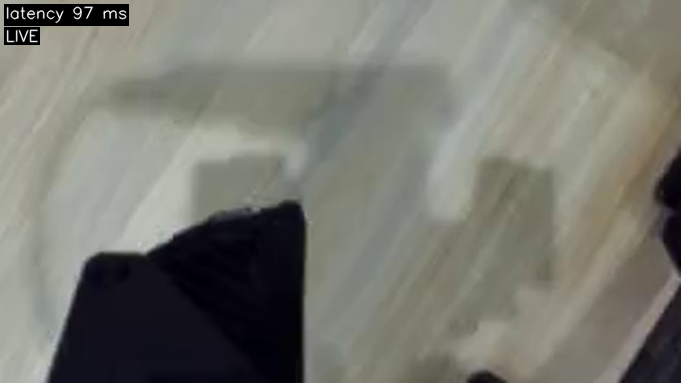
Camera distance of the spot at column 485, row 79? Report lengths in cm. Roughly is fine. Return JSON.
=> {"estimate_cm": 43}
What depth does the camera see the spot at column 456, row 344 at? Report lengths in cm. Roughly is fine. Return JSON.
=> {"estimate_cm": 43}
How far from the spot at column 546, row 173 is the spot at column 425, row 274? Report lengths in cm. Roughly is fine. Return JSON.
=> {"estimate_cm": 8}
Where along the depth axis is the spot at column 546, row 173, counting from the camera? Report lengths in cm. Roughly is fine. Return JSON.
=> {"estimate_cm": 43}
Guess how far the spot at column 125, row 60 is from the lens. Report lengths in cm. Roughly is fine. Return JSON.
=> {"estimate_cm": 40}
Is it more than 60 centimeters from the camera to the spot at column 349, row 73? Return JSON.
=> {"estimate": false}
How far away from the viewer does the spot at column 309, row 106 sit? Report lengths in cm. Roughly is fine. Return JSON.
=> {"estimate_cm": 42}
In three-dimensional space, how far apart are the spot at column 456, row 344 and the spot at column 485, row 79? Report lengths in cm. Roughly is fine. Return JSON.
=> {"estimate_cm": 14}
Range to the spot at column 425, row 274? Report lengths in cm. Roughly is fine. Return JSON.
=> {"estimate_cm": 43}
